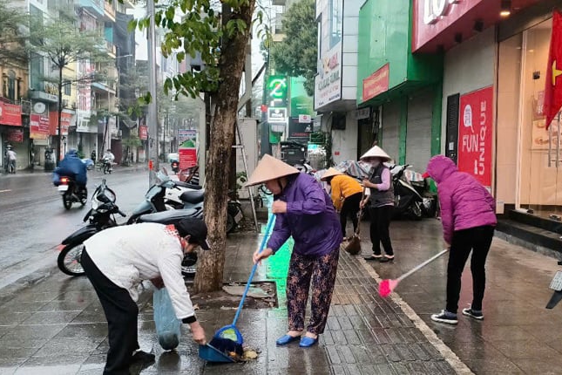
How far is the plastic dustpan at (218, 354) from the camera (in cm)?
418.4
